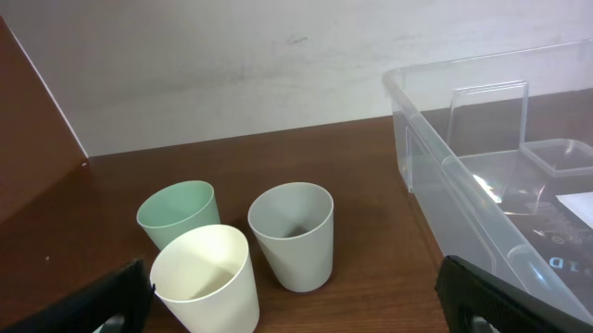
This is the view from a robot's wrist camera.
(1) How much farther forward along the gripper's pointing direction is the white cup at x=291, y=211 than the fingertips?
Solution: about 18.8cm
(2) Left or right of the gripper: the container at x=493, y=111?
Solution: right
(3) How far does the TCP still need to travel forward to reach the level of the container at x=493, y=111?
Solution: about 31.7cm
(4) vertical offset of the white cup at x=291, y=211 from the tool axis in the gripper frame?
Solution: down: 10.5cm
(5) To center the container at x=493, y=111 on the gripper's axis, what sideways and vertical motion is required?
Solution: right: 26.0cm / down: 3.5cm
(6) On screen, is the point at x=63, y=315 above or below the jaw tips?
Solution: below
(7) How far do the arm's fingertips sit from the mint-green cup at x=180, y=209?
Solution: about 28.3cm
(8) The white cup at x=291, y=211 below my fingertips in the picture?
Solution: no
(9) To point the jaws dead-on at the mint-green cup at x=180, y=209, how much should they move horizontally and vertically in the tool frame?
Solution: left: 13.4cm / down: 12.3cm
